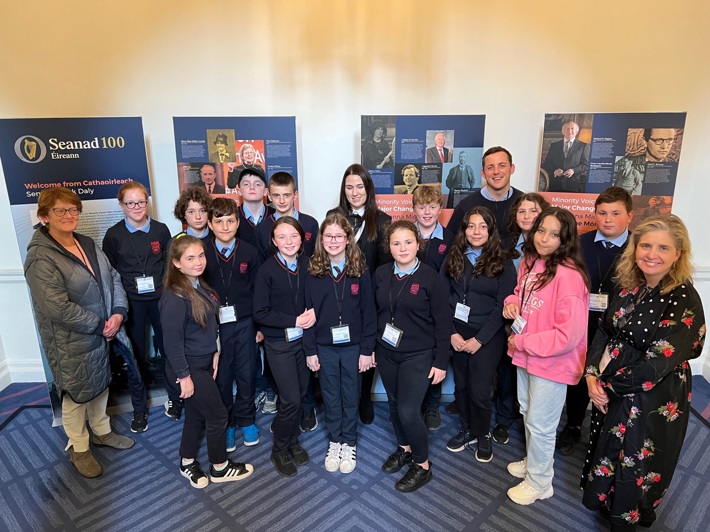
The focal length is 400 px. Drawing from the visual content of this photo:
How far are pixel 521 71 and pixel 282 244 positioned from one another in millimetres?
2882

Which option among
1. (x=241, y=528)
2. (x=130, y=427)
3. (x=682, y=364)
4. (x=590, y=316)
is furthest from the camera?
(x=130, y=427)

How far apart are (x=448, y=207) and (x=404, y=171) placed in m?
0.54

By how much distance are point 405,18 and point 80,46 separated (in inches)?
115

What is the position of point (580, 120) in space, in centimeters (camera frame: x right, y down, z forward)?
(197, -127, 352)

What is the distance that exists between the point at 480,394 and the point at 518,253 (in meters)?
1.00

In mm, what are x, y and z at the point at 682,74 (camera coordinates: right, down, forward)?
(2986, -1749, 3678)

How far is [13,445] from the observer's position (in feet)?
10.3

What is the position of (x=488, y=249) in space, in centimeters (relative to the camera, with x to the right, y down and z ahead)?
(85, -10, 256)

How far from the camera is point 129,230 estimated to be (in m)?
3.11

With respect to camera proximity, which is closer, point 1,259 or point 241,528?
point 241,528

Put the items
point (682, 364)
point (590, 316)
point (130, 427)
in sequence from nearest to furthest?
point (682, 364) → point (590, 316) → point (130, 427)

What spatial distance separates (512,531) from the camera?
2.31m

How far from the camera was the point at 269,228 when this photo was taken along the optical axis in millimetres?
3166

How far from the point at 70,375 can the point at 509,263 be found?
295 centimetres

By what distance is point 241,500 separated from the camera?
8.35 ft

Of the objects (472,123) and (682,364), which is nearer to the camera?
(682,364)

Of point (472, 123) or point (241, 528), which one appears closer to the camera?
point (241, 528)

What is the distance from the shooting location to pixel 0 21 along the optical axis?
3.47 m

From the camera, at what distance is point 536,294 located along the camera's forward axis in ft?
7.69

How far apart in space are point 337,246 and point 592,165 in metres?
2.60

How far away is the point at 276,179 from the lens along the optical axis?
3061mm

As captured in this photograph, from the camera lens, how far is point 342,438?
2848mm
